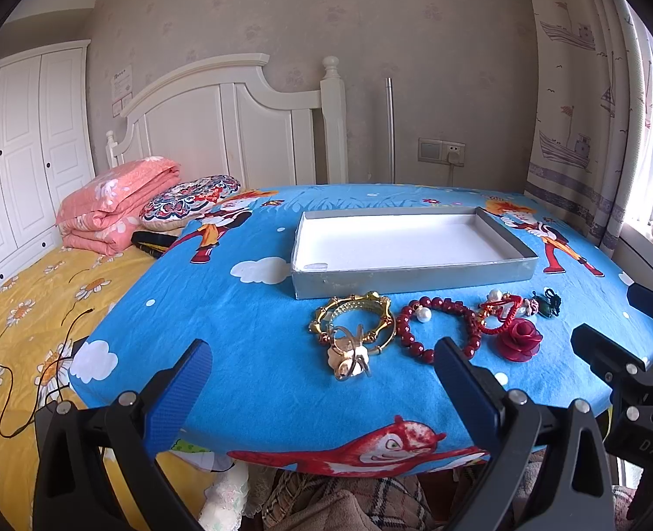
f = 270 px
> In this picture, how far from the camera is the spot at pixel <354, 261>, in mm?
Around 324 millimetres.
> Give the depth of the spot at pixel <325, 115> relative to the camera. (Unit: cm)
I'd estimate 83.9 centimetres.
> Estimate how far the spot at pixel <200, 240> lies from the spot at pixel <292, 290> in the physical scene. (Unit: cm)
Estimated: 23.0 centimetres.
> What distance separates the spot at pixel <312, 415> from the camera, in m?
Roughly 0.161 metres.
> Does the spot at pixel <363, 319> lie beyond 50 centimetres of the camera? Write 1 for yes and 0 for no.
0
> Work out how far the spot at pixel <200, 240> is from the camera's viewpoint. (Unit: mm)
418 millimetres or so.
